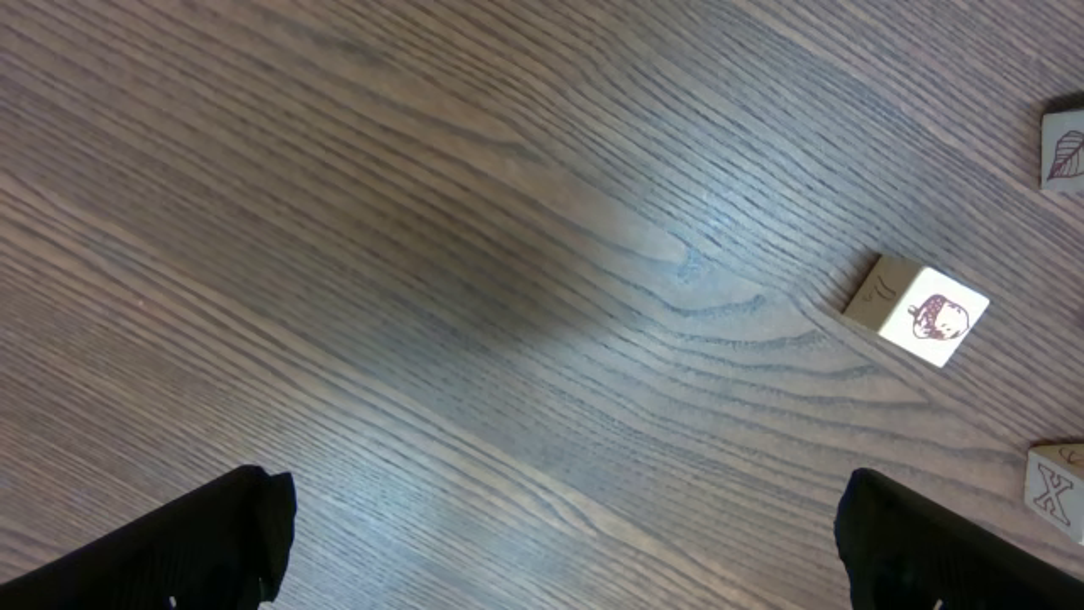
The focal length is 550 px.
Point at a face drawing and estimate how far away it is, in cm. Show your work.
Pixel: (942, 322)
Endpoints: (915, 317), (967, 317)
Span in pixels = 967 − 915 = 52 px
Physical span ≈ 2.0 cm
Depth = focal length × physical span / span in pixels = 550 × 2.0 / 52 = 21.2 cm
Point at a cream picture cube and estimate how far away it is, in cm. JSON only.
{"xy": [1056, 166], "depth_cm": 21.3}
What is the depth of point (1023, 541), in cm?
26.3
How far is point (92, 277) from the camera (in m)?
0.238
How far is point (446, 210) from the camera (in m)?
0.229
